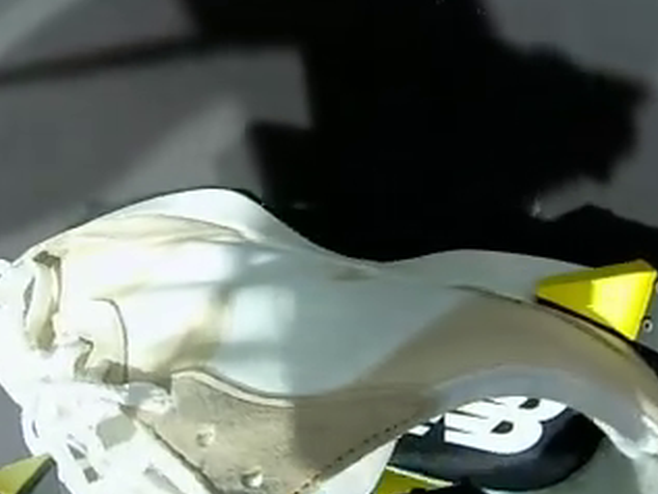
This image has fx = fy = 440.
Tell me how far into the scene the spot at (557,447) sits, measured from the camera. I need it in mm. About 124 mm
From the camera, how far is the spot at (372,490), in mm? About 77 mm
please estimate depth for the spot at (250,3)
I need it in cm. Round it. About 15 cm
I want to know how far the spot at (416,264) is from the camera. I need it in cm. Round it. About 16 cm
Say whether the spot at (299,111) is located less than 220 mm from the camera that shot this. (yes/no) Yes
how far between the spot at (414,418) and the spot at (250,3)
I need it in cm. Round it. About 16 cm
